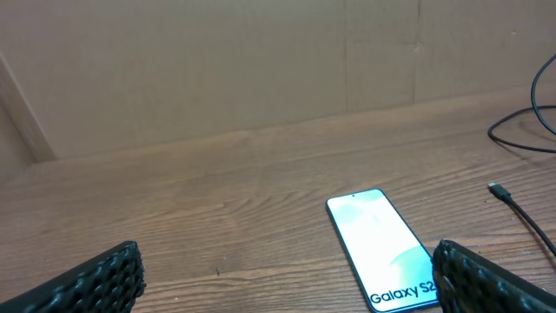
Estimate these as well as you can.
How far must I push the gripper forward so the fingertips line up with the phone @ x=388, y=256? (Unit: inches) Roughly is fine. 5 inches more.
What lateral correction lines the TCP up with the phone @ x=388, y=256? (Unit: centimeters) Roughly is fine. 11 centimeters to the right or so.
